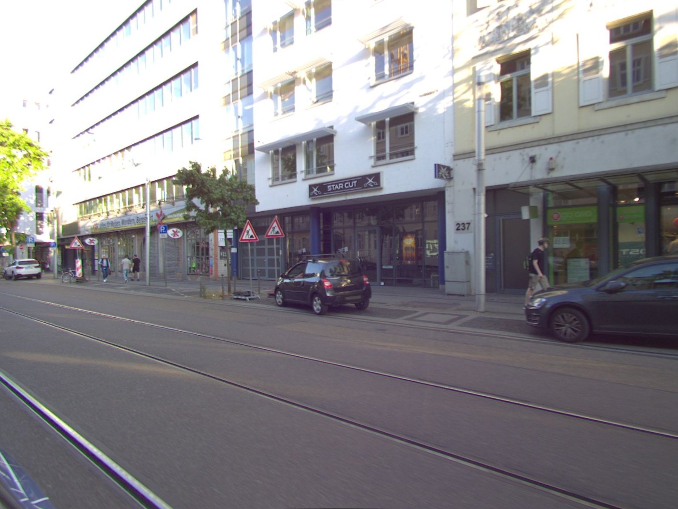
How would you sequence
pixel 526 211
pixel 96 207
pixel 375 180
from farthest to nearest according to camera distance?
pixel 96 207
pixel 375 180
pixel 526 211

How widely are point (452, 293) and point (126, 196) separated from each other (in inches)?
1093

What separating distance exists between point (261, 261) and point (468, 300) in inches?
534

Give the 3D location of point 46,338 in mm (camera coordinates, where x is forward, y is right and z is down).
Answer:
(8238, -5685, 1580)

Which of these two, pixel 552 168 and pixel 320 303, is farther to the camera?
pixel 552 168

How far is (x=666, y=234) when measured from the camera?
11930mm

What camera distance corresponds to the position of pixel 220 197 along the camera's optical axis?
50.9 feet

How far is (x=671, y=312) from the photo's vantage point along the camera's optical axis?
21.6ft

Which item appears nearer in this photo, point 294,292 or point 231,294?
point 294,292

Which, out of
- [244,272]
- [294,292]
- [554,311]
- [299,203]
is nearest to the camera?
[554,311]

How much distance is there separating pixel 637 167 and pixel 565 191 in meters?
2.47

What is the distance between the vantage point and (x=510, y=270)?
1370cm

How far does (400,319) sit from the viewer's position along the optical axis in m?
10.5

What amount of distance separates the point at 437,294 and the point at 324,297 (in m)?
5.31

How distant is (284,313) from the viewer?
11.9m

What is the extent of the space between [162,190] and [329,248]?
15839 mm

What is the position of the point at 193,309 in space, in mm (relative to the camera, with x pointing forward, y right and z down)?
(12838, -4398, 1629)

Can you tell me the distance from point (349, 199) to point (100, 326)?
1047 centimetres

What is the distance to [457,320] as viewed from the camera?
9.91 metres

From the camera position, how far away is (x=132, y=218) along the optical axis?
31162mm

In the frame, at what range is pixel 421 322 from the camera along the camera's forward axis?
1001 cm

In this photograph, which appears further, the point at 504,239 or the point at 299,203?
the point at 299,203

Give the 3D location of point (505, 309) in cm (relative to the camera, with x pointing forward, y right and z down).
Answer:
(1113, 440, 139)
